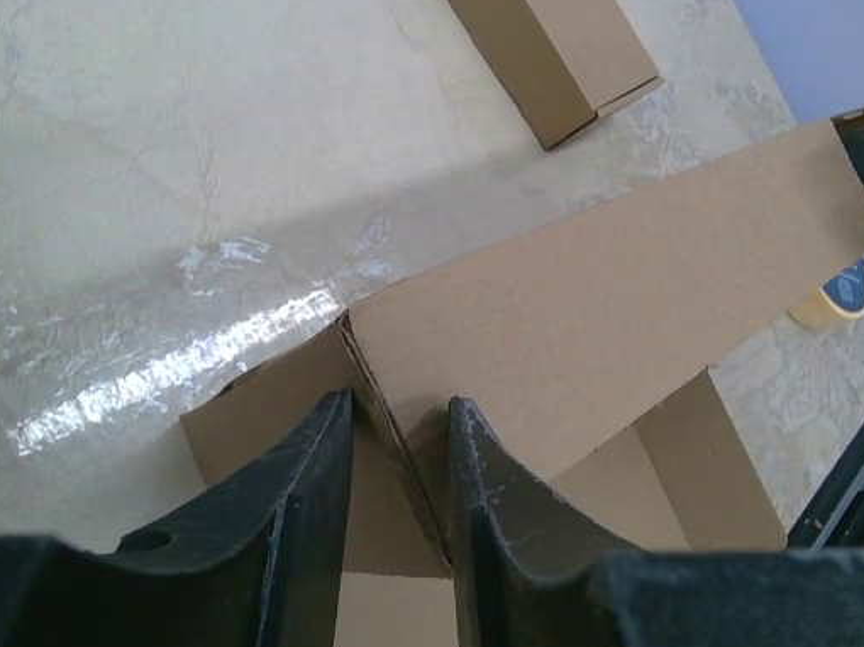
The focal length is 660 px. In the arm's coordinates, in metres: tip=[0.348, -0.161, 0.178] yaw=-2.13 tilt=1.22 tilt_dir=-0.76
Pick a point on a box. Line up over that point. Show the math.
Box: pixel (534, 4)
Spot straight below the gripper: (397, 407)
Gap right in the image ~ 0.155 m
Gap up in the image ~ 0.288 m
Image right, in the arm's axes = (cos(yaw), sin(yaw)) = (cos(-2.13), sin(-2.13)) = (-0.531, -0.848)
Image up, in the arm's axes = (-sin(yaw), cos(yaw)) = (0.848, -0.531)
Move = gap right * image right + gap up * image up = 0.155 * (-0.531, -0.848) + 0.288 * (0.848, -0.531) = (0.162, -0.284) m
Target = tip + move = (0.348, -0.161) + (0.162, -0.284) = (0.510, -0.445) m
Distance to move = sqrt(0.162**2 + (-0.284)**2) = 0.327 m
Lined up before the move (within 0.02 m)? 0.327 >= 0.02, so no
